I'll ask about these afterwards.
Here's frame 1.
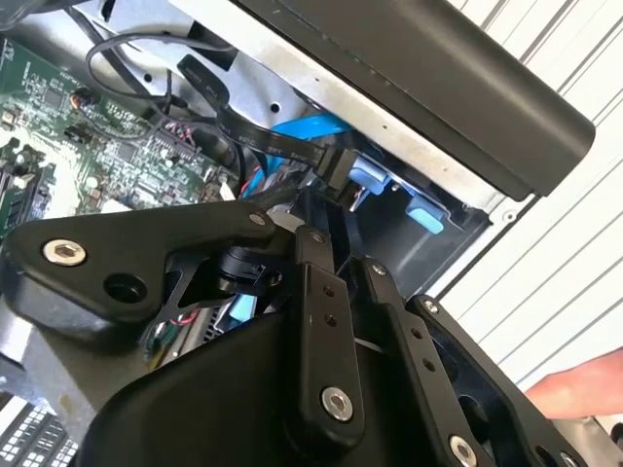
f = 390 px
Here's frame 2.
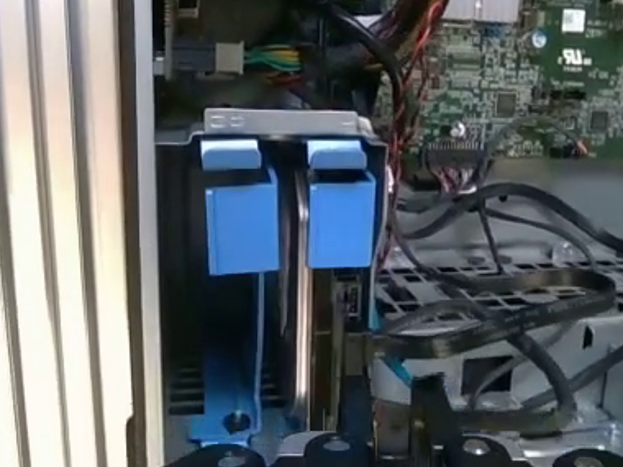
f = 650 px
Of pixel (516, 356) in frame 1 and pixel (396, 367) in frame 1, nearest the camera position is pixel (396, 367) in frame 1.
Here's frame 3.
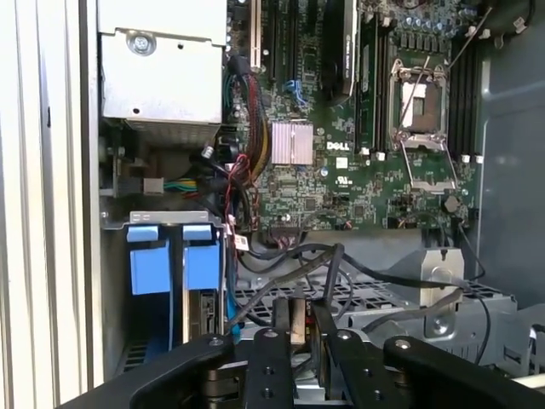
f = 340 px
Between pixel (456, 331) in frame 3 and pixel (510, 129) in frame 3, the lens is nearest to pixel (456, 331) in frame 3.
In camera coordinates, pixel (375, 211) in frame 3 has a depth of 38.4 centimetres.
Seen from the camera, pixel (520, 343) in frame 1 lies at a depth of 38.9 centimetres.
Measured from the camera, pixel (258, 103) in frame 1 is 19.9 centimetres away.
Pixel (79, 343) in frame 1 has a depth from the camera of 6.6 centimetres.
